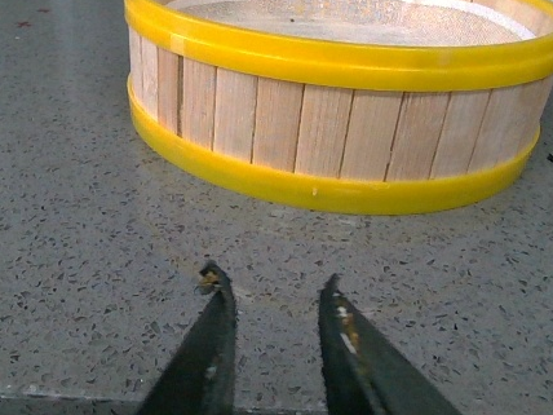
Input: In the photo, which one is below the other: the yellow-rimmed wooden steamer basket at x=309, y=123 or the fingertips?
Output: the fingertips
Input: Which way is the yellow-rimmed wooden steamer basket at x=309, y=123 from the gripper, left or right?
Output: right
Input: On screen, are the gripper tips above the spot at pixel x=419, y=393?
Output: yes
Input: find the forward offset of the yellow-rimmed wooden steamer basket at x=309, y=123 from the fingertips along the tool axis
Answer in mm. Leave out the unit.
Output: 105
